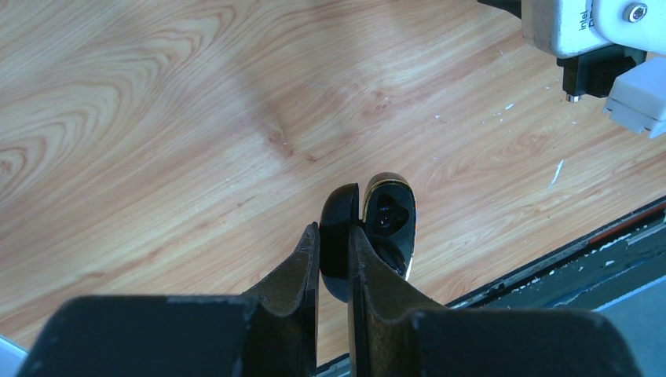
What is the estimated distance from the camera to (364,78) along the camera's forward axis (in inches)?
10.70

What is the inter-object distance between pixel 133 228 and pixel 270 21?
20.9 cm

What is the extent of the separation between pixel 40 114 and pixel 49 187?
59mm

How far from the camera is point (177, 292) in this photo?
13.20 inches

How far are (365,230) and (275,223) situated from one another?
189 millimetres

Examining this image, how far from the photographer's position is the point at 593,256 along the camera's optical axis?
435 millimetres

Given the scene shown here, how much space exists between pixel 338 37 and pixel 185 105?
0.126 meters

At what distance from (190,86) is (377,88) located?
0.144 m

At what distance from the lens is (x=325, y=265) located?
140 mm

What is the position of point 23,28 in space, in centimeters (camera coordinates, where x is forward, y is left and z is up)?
(21.5, 20.1, 10.4)

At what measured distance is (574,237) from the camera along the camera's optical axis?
41.1 centimetres

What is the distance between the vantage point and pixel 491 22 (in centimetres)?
27.0

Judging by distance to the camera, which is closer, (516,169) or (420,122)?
(420,122)

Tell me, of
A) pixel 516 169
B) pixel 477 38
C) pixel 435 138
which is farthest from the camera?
pixel 516 169

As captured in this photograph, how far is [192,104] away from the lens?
25.6 centimetres

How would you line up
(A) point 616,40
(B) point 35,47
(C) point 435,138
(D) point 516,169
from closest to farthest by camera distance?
(A) point 616,40 < (B) point 35,47 < (C) point 435,138 < (D) point 516,169

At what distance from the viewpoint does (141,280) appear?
0.321m

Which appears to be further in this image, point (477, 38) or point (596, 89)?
point (477, 38)

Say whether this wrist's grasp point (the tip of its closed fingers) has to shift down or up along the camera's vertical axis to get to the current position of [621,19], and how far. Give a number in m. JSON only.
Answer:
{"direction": "up", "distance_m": 0.071}

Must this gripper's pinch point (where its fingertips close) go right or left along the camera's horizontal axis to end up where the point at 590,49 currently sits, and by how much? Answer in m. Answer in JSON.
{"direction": "right", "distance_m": 0.084}

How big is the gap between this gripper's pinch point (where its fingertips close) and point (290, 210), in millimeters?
172

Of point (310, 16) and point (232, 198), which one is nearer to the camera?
point (310, 16)

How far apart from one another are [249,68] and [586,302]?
533 millimetres

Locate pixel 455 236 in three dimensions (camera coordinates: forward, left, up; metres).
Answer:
(0.372, -0.128, -0.049)

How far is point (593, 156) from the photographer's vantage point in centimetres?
35.5

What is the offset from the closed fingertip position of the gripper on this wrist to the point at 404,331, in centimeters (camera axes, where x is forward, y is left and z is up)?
(-10.7, -1.0, 0.0)

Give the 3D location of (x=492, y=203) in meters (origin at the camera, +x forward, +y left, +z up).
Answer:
(0.359, -0.162, -0.013)
